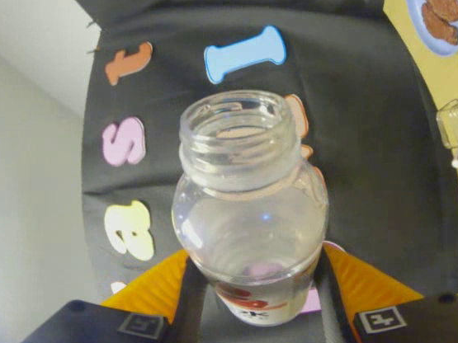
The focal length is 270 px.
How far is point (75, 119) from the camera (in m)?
2.020
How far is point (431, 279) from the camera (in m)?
0.525
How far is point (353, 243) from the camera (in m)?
0.621
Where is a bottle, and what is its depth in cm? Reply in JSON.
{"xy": [250, 204], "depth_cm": 8.9}
